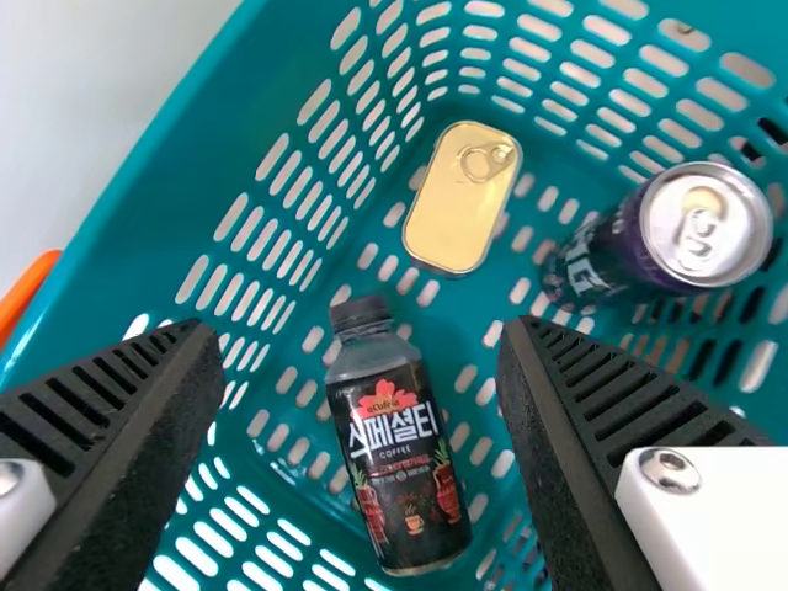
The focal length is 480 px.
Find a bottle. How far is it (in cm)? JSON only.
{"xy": [400, 462], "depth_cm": 27.5}
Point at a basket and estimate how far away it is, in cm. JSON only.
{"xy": [148, 203], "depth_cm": 17.1}
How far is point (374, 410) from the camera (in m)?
0.279
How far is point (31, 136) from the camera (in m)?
0.247
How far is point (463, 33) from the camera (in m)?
0.295
